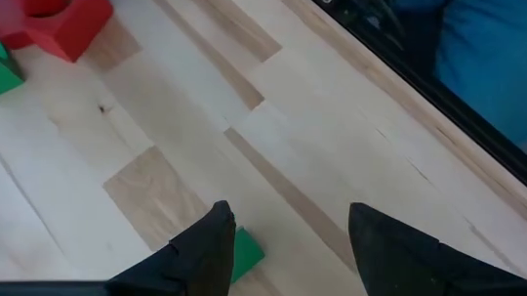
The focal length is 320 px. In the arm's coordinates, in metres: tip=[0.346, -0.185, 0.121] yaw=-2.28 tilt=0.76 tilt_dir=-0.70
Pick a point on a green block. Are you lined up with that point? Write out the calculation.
Green block: pixel (247, 250)
Going straight down, the gripper lands at: (281, 258)
Error right in the picture ≈ -0.021 m
Error up in the picture ≈ 0.003 m
Picture right, in the arm's axes = (cos(yaw), sin(yaw)) = (cos(-2.28), sin(-2.28)) = (-0.651, -0.759)
Picture up, in the arm's axes = (-sin(yaw), cos(yaw)) = (0.759, -0.651)
Move = error right × picture right + error up × picture up = -0.021 × (-0.651, -0.759) + 0.003 × (0.759, -0.651) = (0.016, 0.014) m
New position = tip + move = (0.346, -0.185) + (0.016, 0.014) = (0.362, -0.171) m
Distance to move = √(0.016² + 0.014²) = 0.021 m
Lined up (within 0.02 m)? 0.021 ≥ 0.02, so no
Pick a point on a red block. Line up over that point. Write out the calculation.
Red block: pixel (62, 32)
Going straight down, the gripper lands at: (281, 258)
Error right in the picture ≈ -0.158 m
Error up in the picture ≈ 0.155 m
Picture right, in the arm's axes = (cos(yaw), sin(yaw)) = (cos(-2.28), sin(-2.28)) = (-0.651, -0.759)
Picture up, in the arm's axes = (-sin(yaw), cos(yaw)) = (0.759, -0.651)
Move = error right × picture right + error up × picture up = -0.158 × (-0.651, -0.759) + 0.155 × (0.759, -0.651) = (0.221, 0.019) m
New position = tip + move = (0.346, -0.185) + (0.221, 0.019) = (0.567, -0.166) m
Distance to move = √(0.221² + 0.019²) = 0.222 m
Lined up before moving (within 0.02 m)? 0.222 ≥ 0.02, so no
